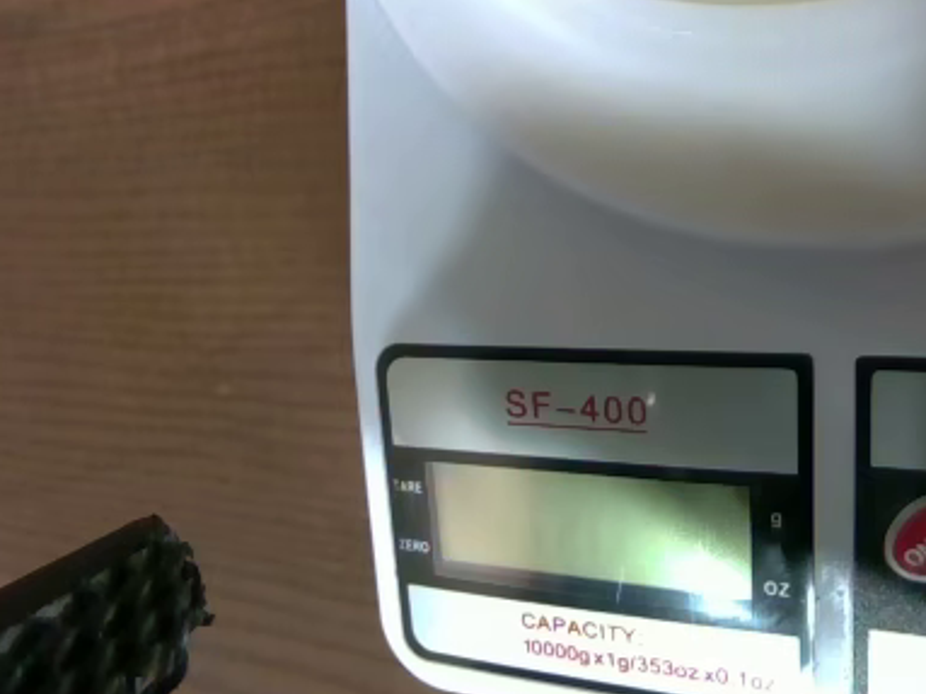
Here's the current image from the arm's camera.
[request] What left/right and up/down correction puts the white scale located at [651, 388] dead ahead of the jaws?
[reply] right 0.012 metres / up 0.011 metres
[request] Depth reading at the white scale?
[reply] 0.114 metres
